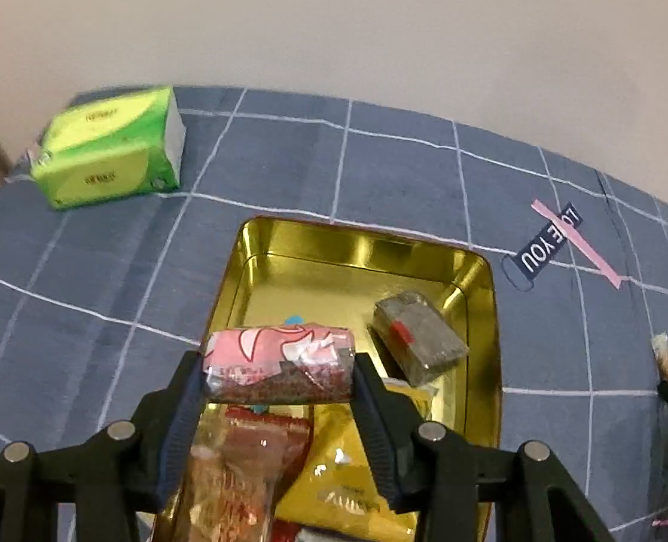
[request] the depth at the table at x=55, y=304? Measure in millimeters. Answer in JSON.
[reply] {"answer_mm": 234}
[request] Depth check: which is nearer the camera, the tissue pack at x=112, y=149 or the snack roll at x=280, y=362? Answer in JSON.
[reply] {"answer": "snack roll"}
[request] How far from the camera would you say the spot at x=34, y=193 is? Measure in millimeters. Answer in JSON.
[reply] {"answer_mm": 288}
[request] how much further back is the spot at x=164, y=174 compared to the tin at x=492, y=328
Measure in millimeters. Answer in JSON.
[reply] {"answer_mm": 62}
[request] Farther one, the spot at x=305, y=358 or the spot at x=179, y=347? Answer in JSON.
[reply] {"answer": "spot at x=179, y=347"}
